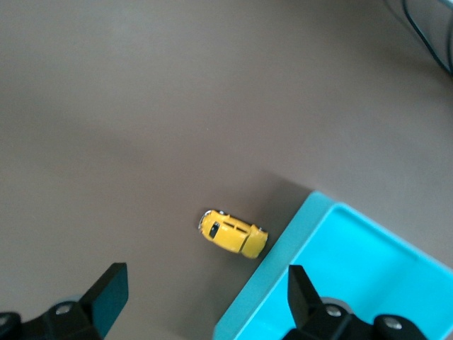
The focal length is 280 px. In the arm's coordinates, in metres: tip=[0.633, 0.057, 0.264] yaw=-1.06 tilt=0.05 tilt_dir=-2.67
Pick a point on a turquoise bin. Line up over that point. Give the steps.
Turquoise bin: pixel (356, 263)
Spot straight below the gripper: (219, 181)
Gap right in the image ≈ 0.225 m
Gap up in the image ≈ -0.147 m
Image right, in the arm's axes = (cos(yaw), sin(yaw)) = (cos(-1.06), sin(-1.06)) = (0.489, -0.872)
Image up, in the arm's axes = (-sin(yaw), cos(yaw)) = (0.872, 0.489)
Move = gap right · image right + gap up · image up = 0.225 · (0.489, -0.872) + (-0.147) · (0.872, 0.489) = (-0.018, -0.268) m
Target = tip + move = (0.633, 0.057) + (-0.018, -0.268) = (0.615, -0.211) m
Distance to move = √((-0.018)² + (-0.268)²) = 0.269 m
Lined up to begin with (within 0.02 m)? 0.269 ≥ 0.02, so no
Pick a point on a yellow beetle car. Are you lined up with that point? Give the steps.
Yellow beetle car: pixel (231, 234)
Spot straight below the gripper: (219, 181)
Gap right in the image ≈ 0.016 m
Gap up in the image ≈ -0.076 m
Image right, in the arm's axes = (cos(yaw), sin(yaw)) = (cos(-1.06), sin(-1.06)) = (0.489, -0.872)
Image up, in the arm's axes = (-sin(yaw), cos(yaw)) = (0.872, 0.489)
Move = gap right · image right + gap up · image up = 0.016 · (0.489, -0.872) + (-0.076) · (0.872, 0.489) = (-0.058, -0.051) m
Target = tip + move = (0.633, 0.057) + (-0.058, -0.051) = (0.575, 0.006) m
Distance to move = √((-0.058)² + (-0.051)²) = 0.077 m
Lined up (within 0.02 m)? 0.077 ≥ 0.02, so no
